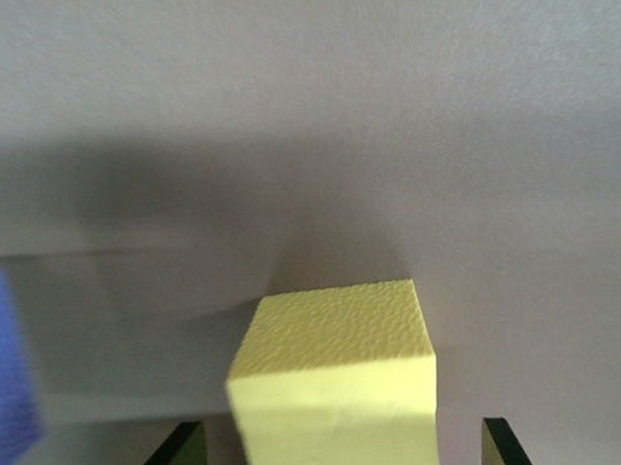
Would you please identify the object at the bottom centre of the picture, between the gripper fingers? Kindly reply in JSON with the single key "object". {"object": "yellow cube"}
What's the lateral misalignment of the yellow cube @ (337, 431) relative to the jaws? Left 0.1 centimeters
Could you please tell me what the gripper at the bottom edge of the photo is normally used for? Grasping and holding objects
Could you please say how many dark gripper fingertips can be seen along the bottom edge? There are two dark gripper fingertips along the bottom edge.
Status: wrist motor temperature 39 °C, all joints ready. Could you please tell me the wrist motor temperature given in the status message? The wrist motor temperature is 39 °C.
